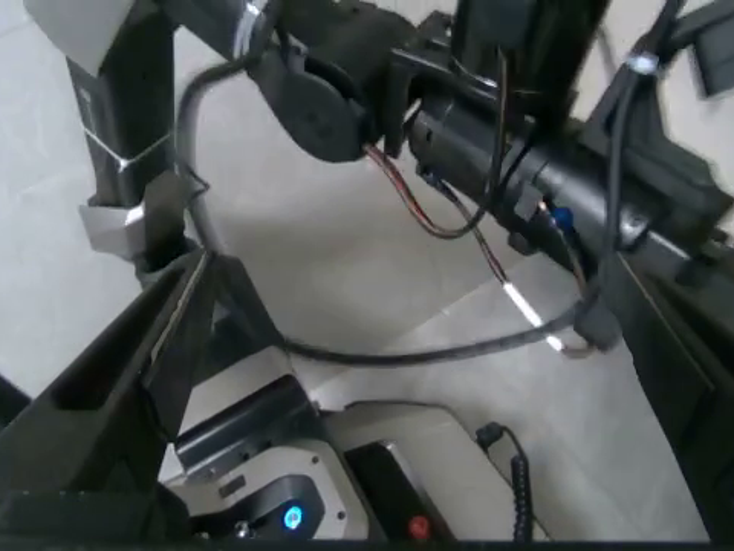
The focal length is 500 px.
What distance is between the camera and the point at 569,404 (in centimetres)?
86.3

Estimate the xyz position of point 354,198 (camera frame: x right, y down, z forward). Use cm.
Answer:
(-2.3, -13.5, 87.7)

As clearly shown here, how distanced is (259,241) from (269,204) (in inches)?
2.79

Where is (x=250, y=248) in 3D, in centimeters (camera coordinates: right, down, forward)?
(-19.9, -4.5, 85.4)

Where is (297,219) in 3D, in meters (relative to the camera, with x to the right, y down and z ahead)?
(-0.119, -0.095, 0.859)

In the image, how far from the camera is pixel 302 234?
2.896ft

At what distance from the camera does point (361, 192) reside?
0.878m

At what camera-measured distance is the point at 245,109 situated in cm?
72.1

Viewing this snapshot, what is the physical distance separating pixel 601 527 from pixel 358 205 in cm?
63.3

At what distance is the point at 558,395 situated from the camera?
2.885 ft

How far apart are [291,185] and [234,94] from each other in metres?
0.168

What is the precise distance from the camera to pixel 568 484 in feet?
2.566

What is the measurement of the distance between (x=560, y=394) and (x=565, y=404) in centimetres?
2.1

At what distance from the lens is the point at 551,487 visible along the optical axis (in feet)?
2.584

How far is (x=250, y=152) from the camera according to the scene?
75.9 cm

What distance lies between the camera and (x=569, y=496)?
770 mm
